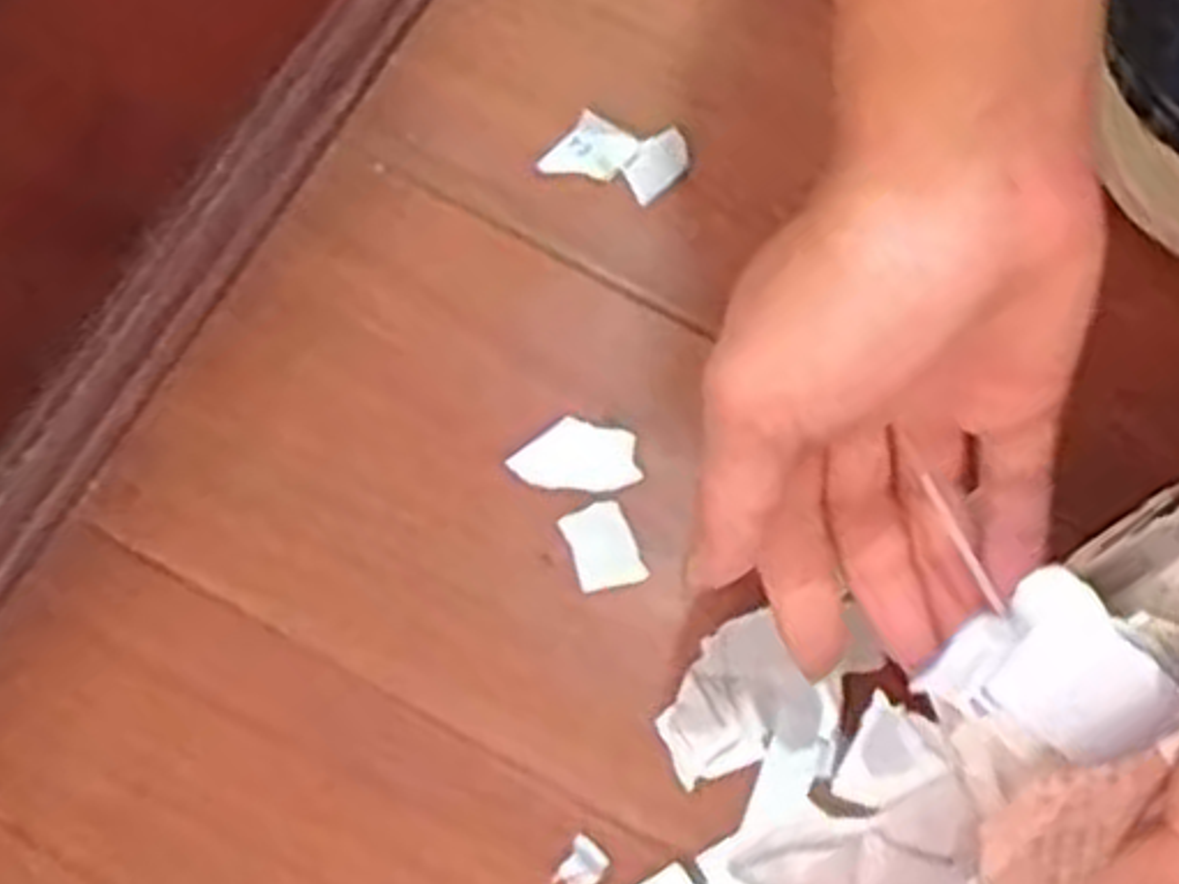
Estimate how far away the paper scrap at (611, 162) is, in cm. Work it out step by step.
Endpoints: (562, 135), (685, 174)
Physical size ≈ 3.8 cm
Apparent size = √((685 − 562)² + (174 − 135)²) = 129 px
Focal length ≈ 1610 px
Distance from the camera = focal length × physical size ÷ apparent size = 1610 × 3.8 ÷ 129 = 47.4 cm
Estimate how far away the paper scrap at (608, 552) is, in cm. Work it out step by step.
Endpoints: (591, 502), (622, 588)
Physical size ≈ 2.5 cm
Apparent size = √((622 − 591)² + (588 − 502)²) = 91 px
Distance from the camera = focal length × physical size ÷ apparent size = 1610 × 2.5 ÷ 91 = 44.2 cm
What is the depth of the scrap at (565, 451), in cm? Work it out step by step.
Endpoints: (505, 462), (643, 475)
Physical size ≈ 3.8 cm
Apparent size = √((643 − 505)² + (475 − 462)²) = 139 px
Distance from the camera = focal length × physical size ÷ apparent size = 1610 × 3.8 ÷ 139 = 44.0 cm
